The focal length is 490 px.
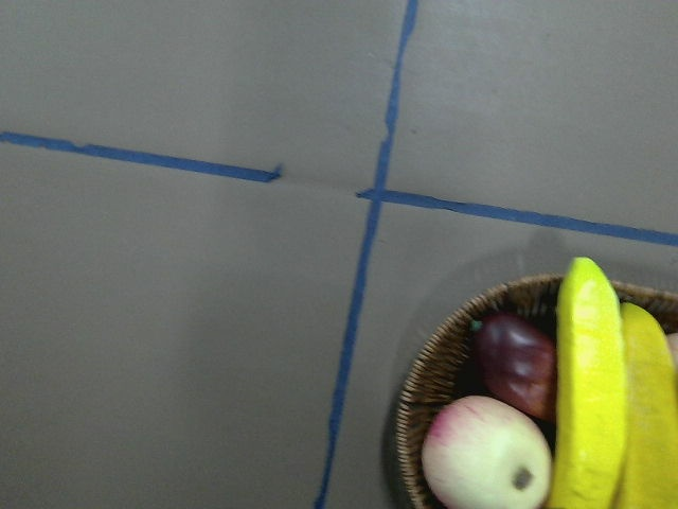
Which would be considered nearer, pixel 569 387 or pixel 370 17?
pixel 569 387

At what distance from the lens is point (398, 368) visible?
1.301 feet

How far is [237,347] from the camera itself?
1.335 feet

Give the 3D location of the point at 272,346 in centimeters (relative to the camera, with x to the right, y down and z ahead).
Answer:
(-5.6, 7.7, 40.5)

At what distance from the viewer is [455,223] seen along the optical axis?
1.318 ft

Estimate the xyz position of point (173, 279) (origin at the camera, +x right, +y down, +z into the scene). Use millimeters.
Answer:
(-141, 22, 414)

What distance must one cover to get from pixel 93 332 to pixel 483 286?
1.076ft

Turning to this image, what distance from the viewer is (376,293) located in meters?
0.402

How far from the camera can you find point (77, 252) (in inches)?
16.54

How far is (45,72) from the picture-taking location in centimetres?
43.2

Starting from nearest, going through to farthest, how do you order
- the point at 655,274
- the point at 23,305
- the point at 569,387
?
the point at 569,387
the point at 655,274
the point at 23,305

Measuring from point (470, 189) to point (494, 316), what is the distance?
0.364ft

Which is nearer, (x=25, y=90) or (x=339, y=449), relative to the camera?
(x=339, y=449)

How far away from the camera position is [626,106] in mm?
399

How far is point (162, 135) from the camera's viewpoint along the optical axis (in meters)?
0.422

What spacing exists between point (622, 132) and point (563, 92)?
57mm

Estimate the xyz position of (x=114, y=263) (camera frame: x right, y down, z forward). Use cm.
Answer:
(-19.2, 0.9, 41.8)

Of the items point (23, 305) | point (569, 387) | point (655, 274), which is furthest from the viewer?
point (23, 305)

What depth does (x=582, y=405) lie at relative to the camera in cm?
29.4

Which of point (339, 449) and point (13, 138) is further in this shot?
point (13, 138)

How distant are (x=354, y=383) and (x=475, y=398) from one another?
99mm

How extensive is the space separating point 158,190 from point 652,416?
0.397 m

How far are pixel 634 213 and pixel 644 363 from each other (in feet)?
0.449
